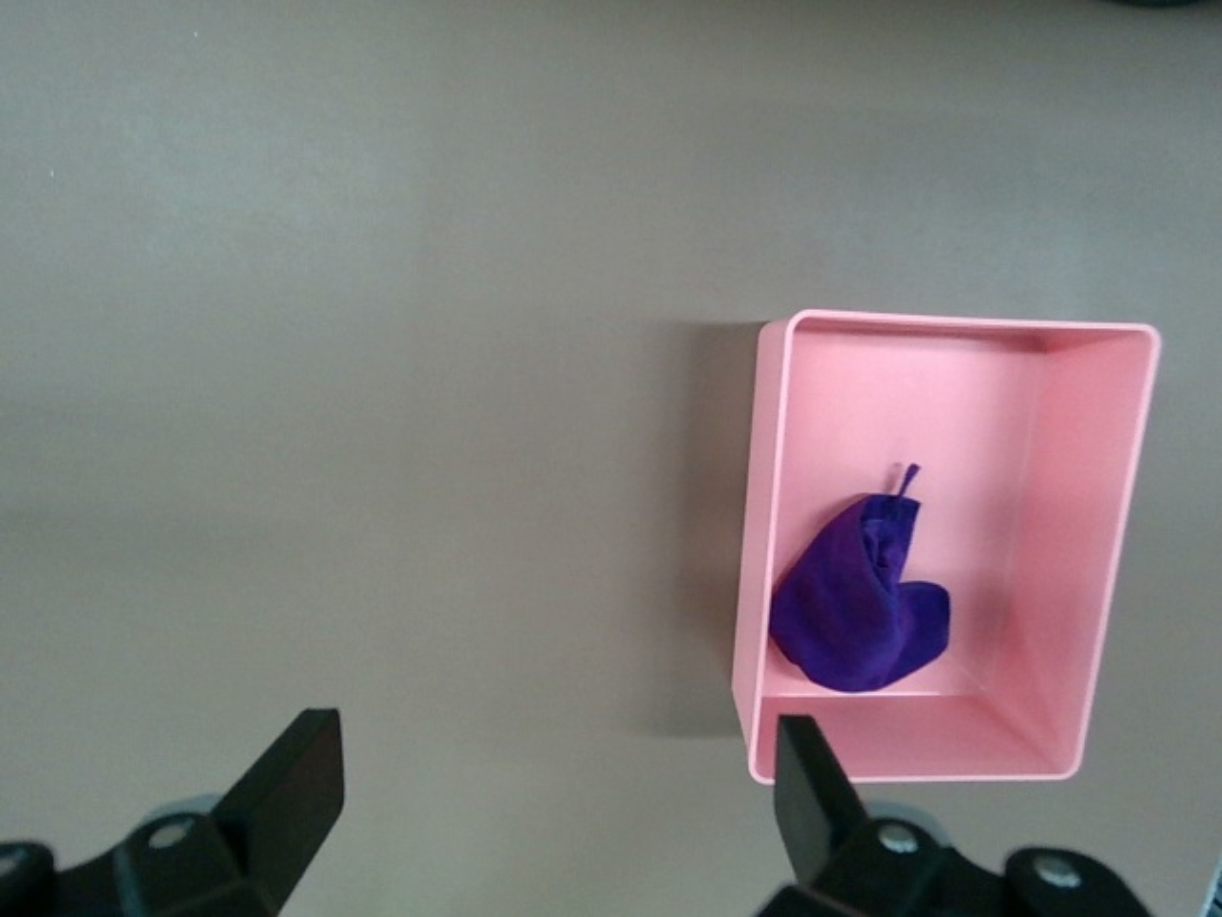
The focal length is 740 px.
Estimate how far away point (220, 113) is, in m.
0.490
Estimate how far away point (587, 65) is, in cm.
49.9
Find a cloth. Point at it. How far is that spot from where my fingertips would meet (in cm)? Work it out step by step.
Where the fingertips would meet: at (567, 730), depth ~ 16.4 cm
Cloth: at (856, 612), depth ~ 52.8 cm
Ahead = object depth - fingertip depth = 52.8 - 16.4 = 36.4 cm
Right of the fingertips ~ 18.3 cm
Down from the fingertips ~ 4.8 cm
Straight-line distance = sqrt(ahead**2 + right**2 + down**2) = sqrt(36.4**2 + 18.3**2 + 4.8**2) = 41.0 cm
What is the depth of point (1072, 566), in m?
0.531
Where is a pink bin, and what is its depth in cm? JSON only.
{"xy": [755, 535], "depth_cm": 53.0}
